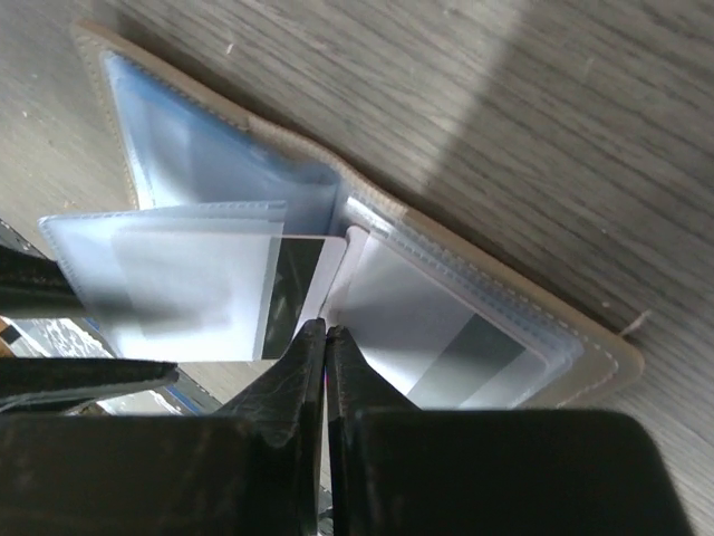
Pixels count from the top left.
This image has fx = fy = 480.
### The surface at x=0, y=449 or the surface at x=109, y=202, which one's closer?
surface at x=0, y=449

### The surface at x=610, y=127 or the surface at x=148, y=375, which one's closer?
surface at x=610, y=127

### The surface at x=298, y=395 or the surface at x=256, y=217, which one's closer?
surface at x=298, y=395

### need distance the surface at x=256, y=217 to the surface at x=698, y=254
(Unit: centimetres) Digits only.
8.4

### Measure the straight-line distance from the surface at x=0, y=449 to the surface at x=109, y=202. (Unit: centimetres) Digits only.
20.2

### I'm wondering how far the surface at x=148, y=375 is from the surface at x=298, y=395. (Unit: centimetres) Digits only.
6.6

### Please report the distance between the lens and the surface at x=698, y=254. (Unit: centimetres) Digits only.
8.1

